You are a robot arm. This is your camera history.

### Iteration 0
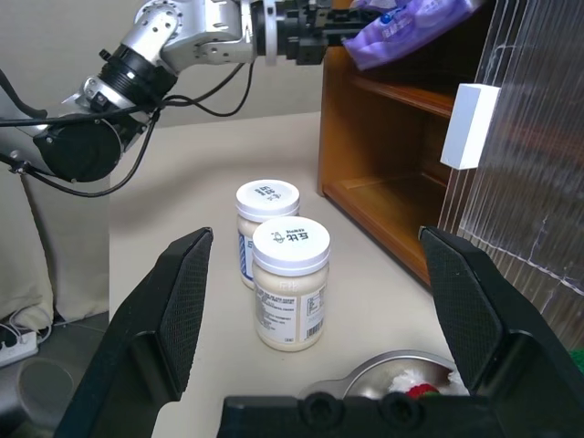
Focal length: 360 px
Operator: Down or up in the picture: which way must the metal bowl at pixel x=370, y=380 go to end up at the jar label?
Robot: up

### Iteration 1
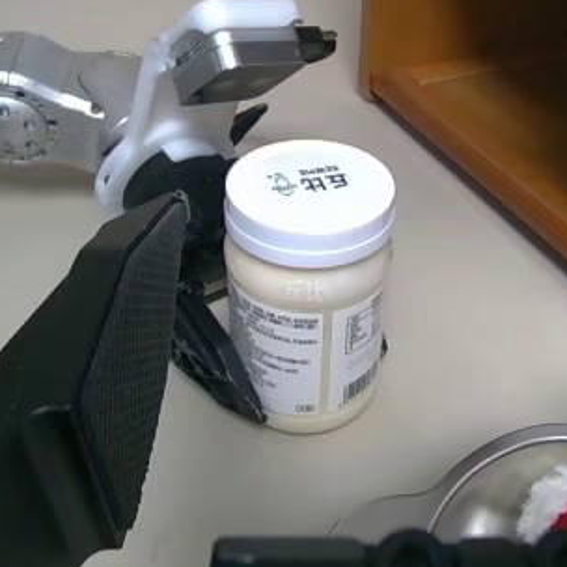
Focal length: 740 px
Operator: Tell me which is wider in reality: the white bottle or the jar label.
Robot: the white bottle
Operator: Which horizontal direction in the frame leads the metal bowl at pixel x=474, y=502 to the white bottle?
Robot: left
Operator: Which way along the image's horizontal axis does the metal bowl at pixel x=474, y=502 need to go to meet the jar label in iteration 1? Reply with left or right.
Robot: left
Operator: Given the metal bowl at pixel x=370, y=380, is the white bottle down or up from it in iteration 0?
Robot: up
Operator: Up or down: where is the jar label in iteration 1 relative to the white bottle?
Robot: down
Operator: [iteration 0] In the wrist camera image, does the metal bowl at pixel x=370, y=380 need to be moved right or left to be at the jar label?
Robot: left
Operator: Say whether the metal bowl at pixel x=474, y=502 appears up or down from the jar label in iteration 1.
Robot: down
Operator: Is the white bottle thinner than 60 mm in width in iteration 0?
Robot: yes
